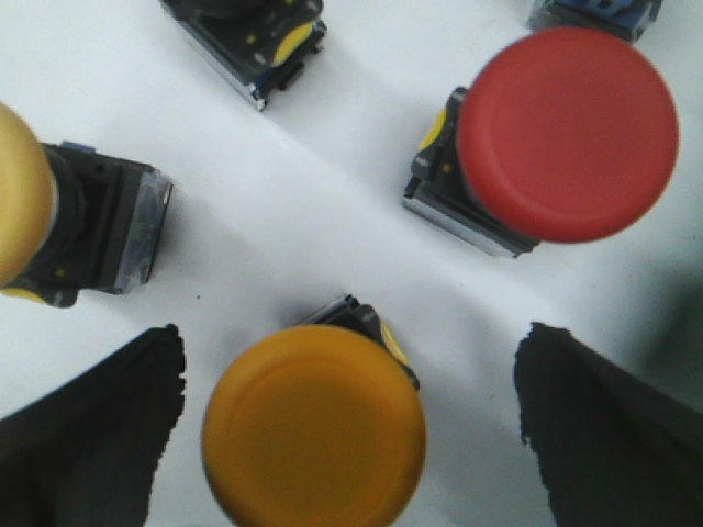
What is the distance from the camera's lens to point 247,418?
9.1cm

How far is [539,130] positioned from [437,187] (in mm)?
39

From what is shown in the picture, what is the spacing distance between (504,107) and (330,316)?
7.5 cm

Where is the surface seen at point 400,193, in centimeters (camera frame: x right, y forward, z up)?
(1.5, 16.9, 1.4)

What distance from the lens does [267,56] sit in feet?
0.430

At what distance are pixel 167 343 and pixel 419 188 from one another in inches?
2.80

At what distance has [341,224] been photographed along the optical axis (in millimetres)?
168

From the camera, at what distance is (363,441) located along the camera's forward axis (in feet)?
0.298

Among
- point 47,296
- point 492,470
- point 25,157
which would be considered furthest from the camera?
point 492,470

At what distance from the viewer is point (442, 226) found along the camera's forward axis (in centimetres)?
16.7

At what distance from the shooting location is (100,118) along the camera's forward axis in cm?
16.9

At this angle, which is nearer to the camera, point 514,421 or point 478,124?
point 478,124

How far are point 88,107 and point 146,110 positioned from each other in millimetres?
18

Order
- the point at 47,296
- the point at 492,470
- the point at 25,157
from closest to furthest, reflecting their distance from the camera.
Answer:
the point at 25,157 < the point at 47,296 < the point at 492,470

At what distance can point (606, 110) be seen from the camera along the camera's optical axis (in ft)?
0.310

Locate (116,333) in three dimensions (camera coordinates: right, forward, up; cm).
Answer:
(-7.2, 16.6, -2.9)

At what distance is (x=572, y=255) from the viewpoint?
0.556 ft

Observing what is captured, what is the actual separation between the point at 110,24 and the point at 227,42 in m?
0.062

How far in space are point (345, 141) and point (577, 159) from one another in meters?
0.088

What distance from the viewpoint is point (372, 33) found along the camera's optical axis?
0.172 m

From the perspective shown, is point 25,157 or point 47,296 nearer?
point 25,157

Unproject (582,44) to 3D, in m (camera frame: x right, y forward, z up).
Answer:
(0.040, 0.095, 0.034)
